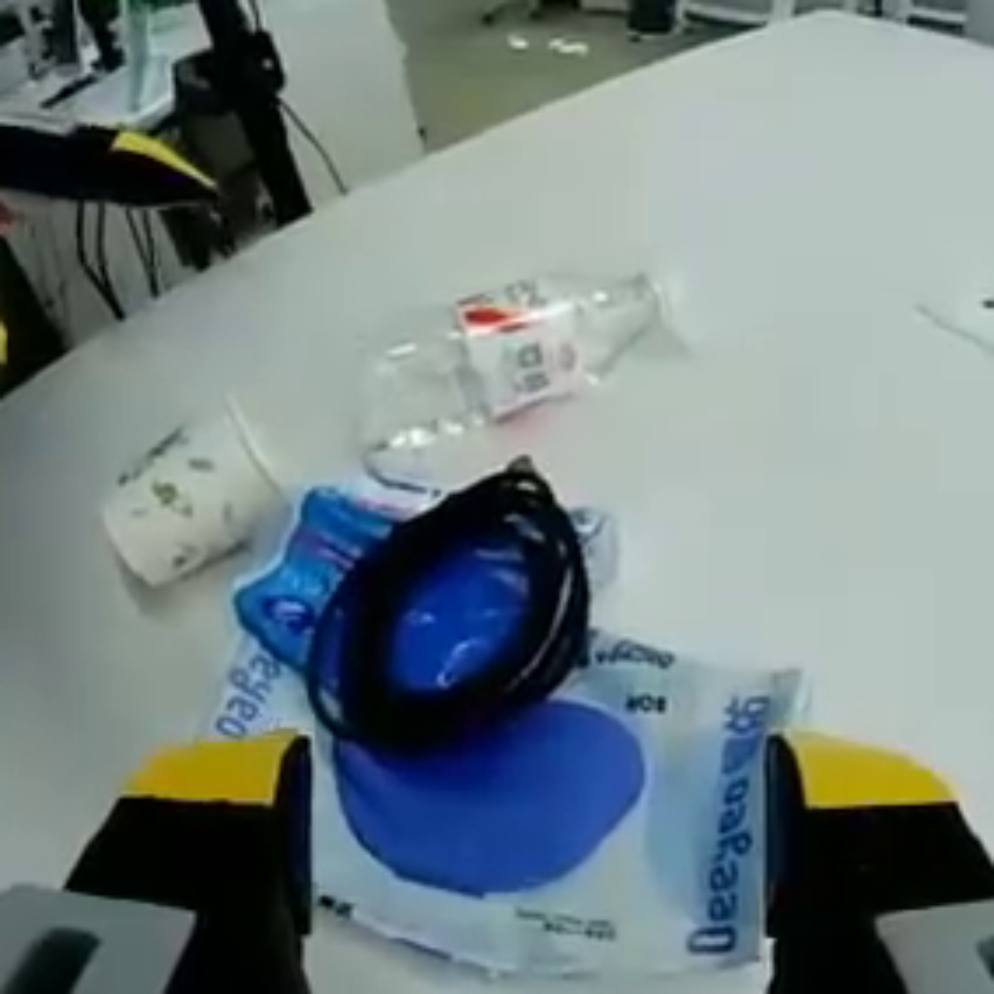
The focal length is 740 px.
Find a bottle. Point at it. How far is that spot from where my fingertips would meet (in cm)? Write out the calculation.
Where the fingertips would meet: at (582, 713), depth ≈ 12.8 cm
Bottle: at (509, 348), depth ≈ 33.3 cm
Forward = object depth - fingertip depth = 33.3 - 12.8 = 20.5 cm
Right of the fingertips ≈ -1.7 cm
Down from the fingertips ≈ -8.4 cm
Straight-line distance = sqrt(forward^2 + right^2 + down^2) = sqrt(20.5^2 + (-1.7)^2 + (-8.4)^2) = 22.2 cm
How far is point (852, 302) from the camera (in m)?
0.386
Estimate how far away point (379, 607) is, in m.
0.275
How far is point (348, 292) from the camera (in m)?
0.491
